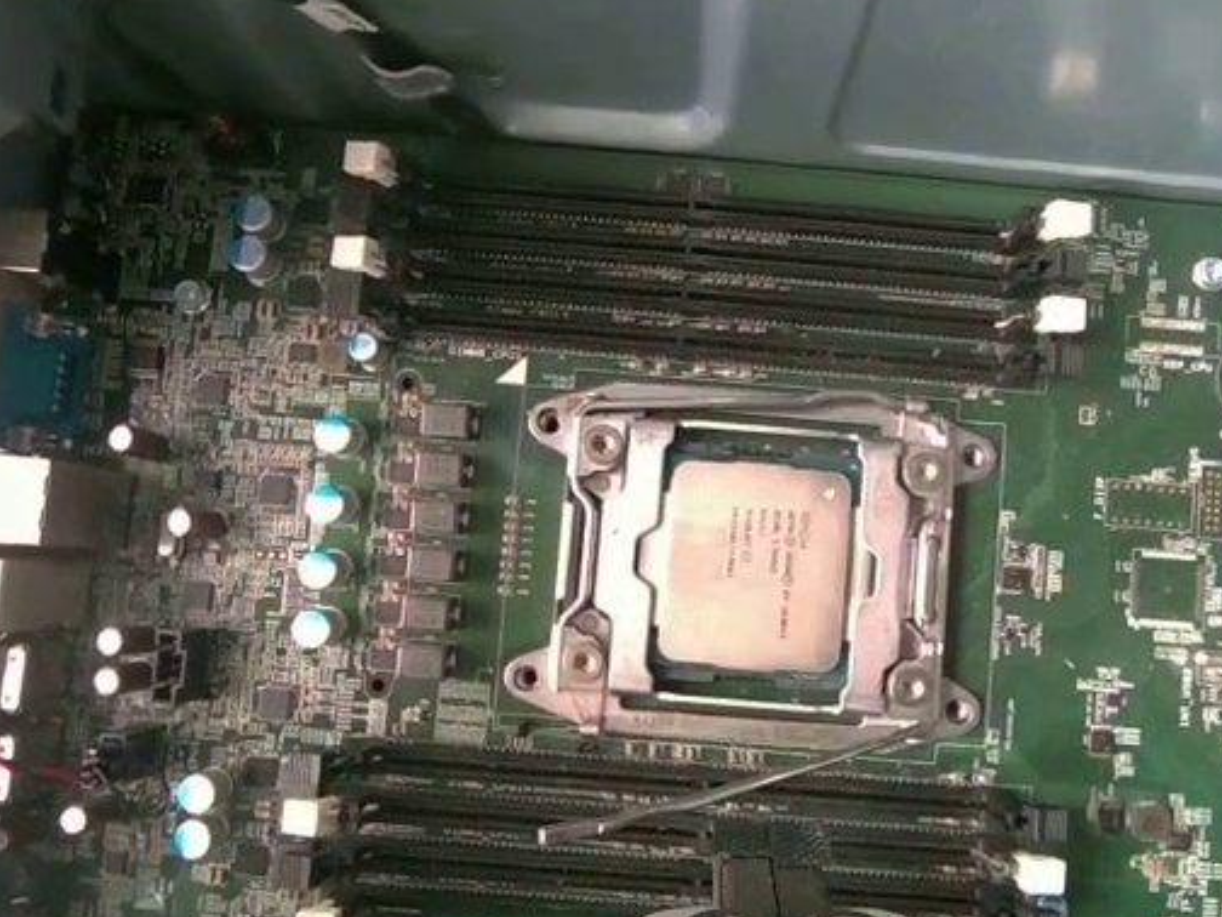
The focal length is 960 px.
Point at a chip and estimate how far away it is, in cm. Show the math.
Position in the image: (752, 585)
Edge pixels: (746, 670), (764, 465)
Span in the image = √((764 - 746)² + (670 - 465)²) = 206 px
True span ≈ 4.4 cm
Depth = focal length × true span / span in the image = 960 × 4.4 / 206 = 20.5 cm
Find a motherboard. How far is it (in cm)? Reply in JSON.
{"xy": [580, 488], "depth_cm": 20.9}
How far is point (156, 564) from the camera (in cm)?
21.1
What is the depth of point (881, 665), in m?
0.205
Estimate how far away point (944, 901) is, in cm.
20.4
